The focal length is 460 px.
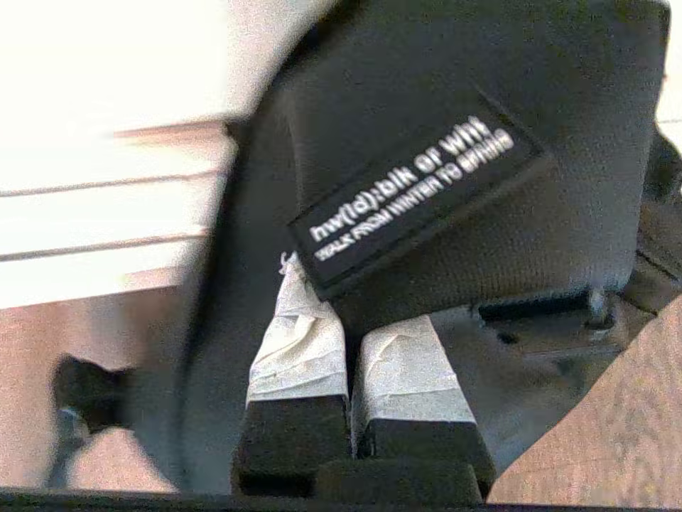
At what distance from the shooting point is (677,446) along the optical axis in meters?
0.475

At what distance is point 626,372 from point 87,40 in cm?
53.4

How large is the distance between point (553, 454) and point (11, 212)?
0.498m

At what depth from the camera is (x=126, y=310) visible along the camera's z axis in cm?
36.3

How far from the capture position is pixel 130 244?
0.984ft

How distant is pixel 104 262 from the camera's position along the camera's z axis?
29.8cm

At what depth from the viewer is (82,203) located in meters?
0.292

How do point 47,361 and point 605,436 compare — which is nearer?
point 47,361

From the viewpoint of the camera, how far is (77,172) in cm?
28.9

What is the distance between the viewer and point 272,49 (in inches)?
12.12

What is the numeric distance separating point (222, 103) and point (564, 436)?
0.425 meters

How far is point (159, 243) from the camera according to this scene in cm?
30.4

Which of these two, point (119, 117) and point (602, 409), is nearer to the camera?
point (119, 117)

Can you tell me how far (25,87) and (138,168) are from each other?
0.281 feet

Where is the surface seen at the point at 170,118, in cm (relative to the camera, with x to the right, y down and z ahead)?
(-11.4, -9.2, 29.7)

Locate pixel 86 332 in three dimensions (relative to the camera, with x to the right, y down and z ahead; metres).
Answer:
(-0.208, 0.062, 0.356)
